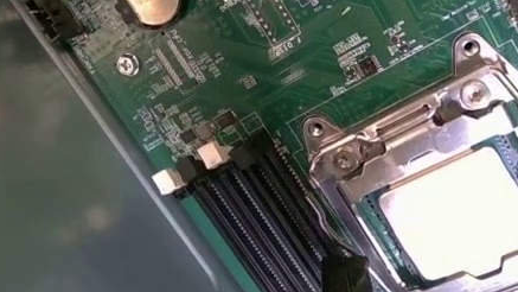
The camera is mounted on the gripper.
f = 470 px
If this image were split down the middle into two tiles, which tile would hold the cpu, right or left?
right
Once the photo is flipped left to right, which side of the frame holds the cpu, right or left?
left
